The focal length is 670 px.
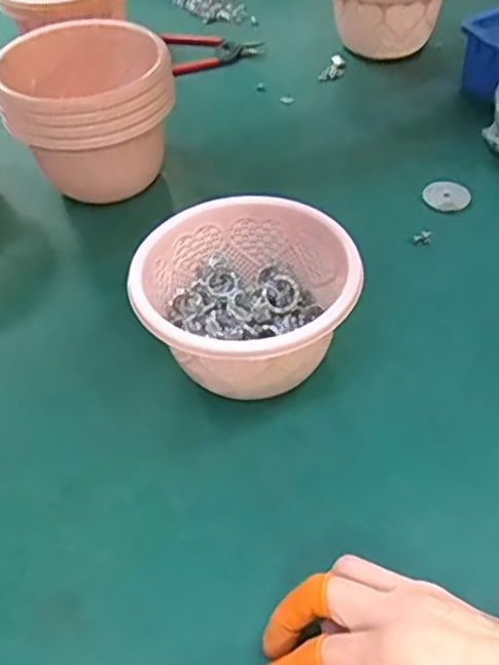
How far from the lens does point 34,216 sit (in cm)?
64.2

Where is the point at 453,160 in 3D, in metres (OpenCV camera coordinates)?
(0.205, -0.173, 0.670)

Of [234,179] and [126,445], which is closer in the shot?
[126,445]

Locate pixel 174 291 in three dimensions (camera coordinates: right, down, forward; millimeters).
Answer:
(-55, -30, 490)

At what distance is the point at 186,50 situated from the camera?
85.9 centimetres

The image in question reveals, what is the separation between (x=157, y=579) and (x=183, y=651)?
43mm

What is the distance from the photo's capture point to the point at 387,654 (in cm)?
29.0

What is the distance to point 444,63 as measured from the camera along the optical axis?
32.45 inches

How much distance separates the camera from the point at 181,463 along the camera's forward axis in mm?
435

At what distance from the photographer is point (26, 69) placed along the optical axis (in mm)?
608

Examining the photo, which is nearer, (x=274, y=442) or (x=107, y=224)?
(x=274, y=442)

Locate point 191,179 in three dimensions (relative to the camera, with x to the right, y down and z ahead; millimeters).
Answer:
(-57, -151, 666)

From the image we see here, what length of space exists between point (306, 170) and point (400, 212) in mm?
110

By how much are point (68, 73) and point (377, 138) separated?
0.319 m

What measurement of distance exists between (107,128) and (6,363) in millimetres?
215

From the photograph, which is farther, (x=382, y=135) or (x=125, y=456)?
(x=382, y=135)

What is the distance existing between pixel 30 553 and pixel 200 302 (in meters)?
0.198

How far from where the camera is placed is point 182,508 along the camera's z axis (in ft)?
1.355

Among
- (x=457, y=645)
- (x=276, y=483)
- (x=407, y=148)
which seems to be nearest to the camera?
(x=457, y=645)

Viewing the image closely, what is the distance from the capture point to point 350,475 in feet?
1.411

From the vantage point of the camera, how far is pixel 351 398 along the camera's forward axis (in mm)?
462

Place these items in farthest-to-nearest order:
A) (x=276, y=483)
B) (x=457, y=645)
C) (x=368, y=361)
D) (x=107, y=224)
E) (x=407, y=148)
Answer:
(x=407, y=148) > (x=107, y=224) > (x=368, y=361) > (x=276, y=483) > (x=457, y=645)

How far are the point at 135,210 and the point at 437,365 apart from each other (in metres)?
0.315
